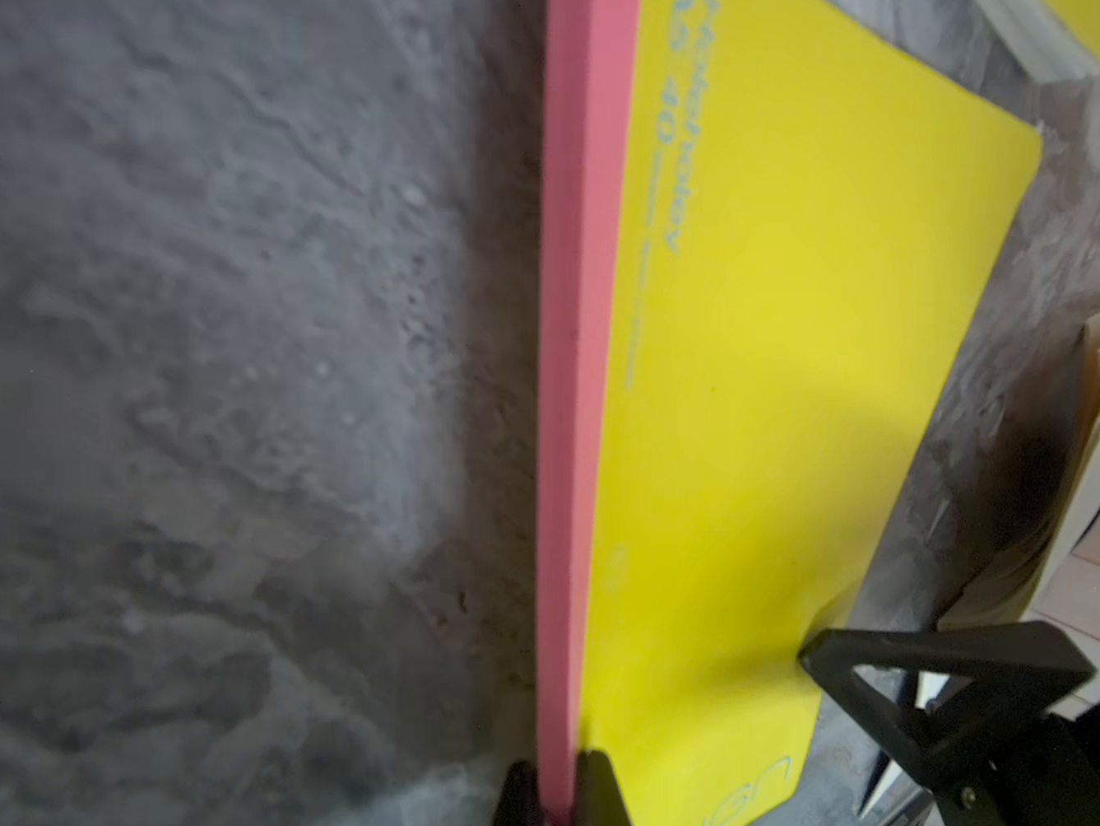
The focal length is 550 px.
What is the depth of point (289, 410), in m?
0.062
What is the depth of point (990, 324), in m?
0.190
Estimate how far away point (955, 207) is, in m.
0.138
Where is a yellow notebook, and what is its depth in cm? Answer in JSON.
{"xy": [827, 180], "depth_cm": 10.2}
